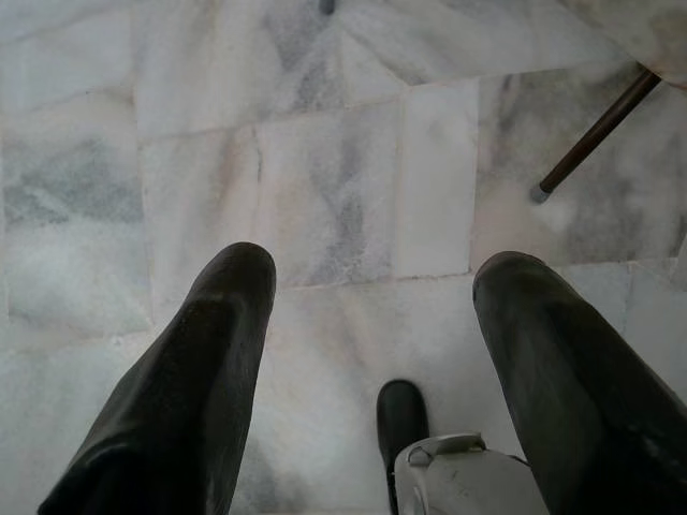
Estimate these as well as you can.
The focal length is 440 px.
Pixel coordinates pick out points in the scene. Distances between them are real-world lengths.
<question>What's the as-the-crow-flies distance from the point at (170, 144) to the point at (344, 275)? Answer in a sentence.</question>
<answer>The estimated distance from the point at (344, 275) to the point at (170, 144) is 37 centimeters.</answer>
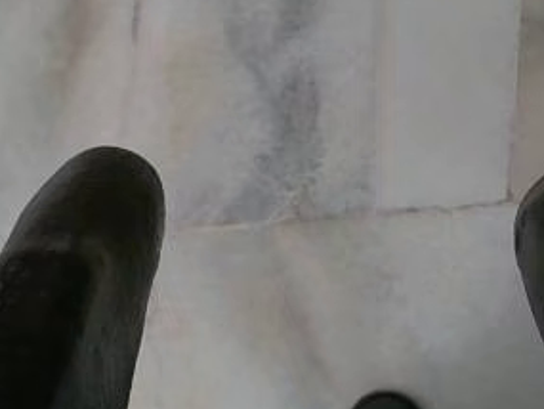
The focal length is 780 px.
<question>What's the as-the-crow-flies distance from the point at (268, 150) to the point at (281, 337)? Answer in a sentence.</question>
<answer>The estimated distance from the point at (281, 337) to the point at (268, 150) is 16 centimeters.</answer>
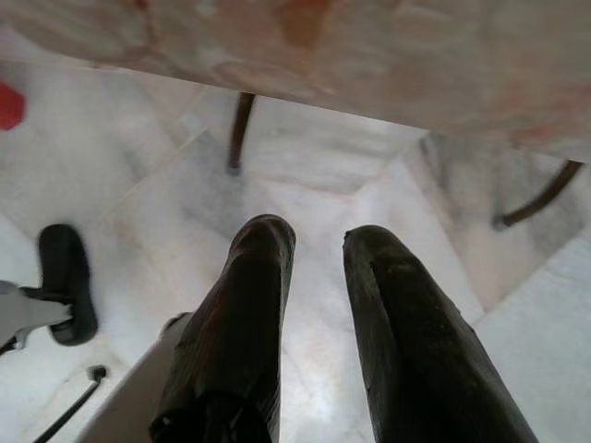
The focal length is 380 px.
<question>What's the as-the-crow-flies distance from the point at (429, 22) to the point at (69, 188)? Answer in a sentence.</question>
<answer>The estimated distance from the point at (69, 188) to the point at (429, 22) is 59 centimeters.</answer>
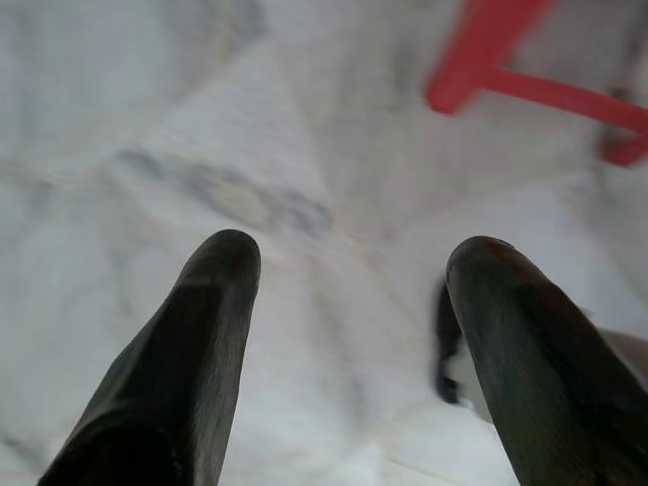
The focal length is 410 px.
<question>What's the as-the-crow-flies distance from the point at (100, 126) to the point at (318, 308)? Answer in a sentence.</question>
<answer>The estimated distance from the point at (318, 308) to the point at (100, 126) is 56 centimeters.</answer>
